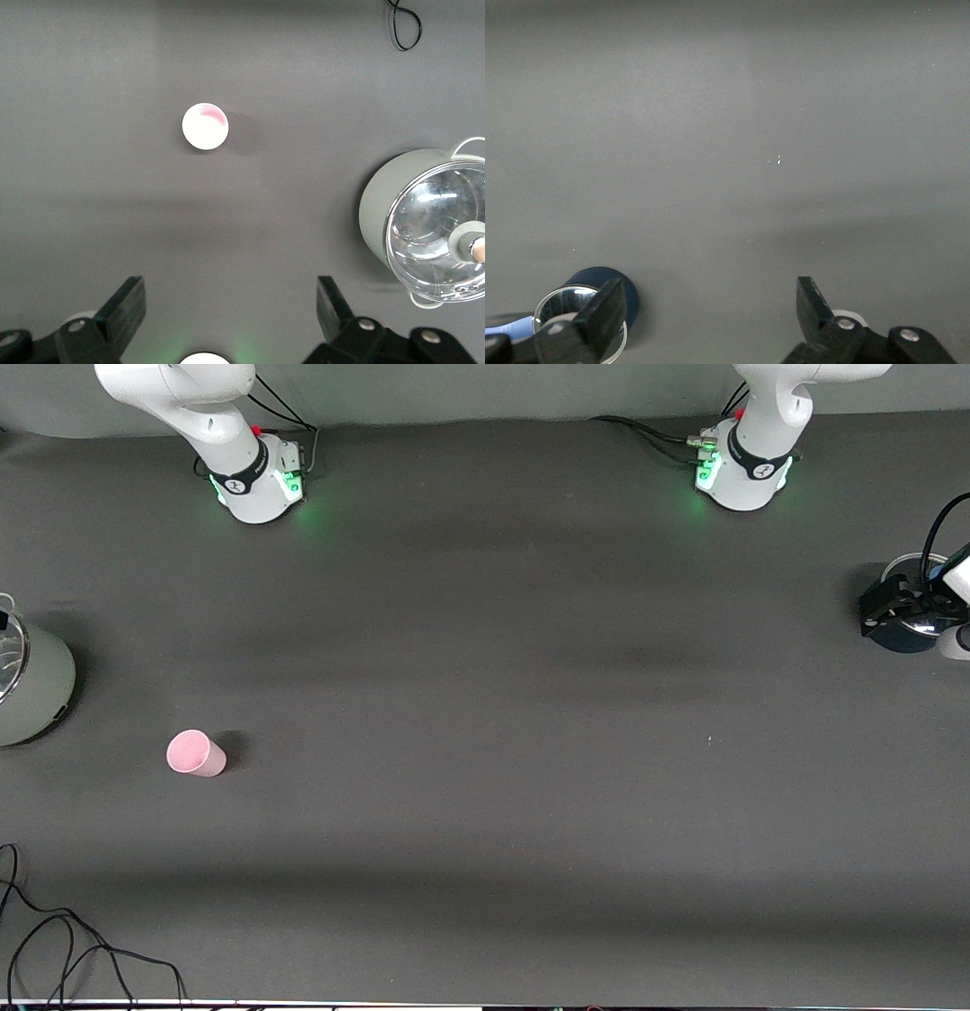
Along the camera's viewing axis, the pink cup at (205, 126) is 56.0 centimetres out.
Relative to the camera, the spot at (422, 140) sits at a depth of 57.1 centimetres.
Along the camera's viewing axis, the spot at (5, 202) is 61.4 centimetres out.
Between the spot at (8, 129) and the spot at (70, 311), the more distant from the lens is the spot at (70, 311).
The distance from the pink cup at (205, 126) to the pale green pot at (375, 206) is 34.4 centimetres.
The distance between the lens and the pale green pot at (375, 206) is 52.1 centimetres.
From the viewpoint of this photo, the spot at (72, 189) is 60.5 centimetres away.
The range from the camera to the spot at (280, 276) is 64.5 centimetres.
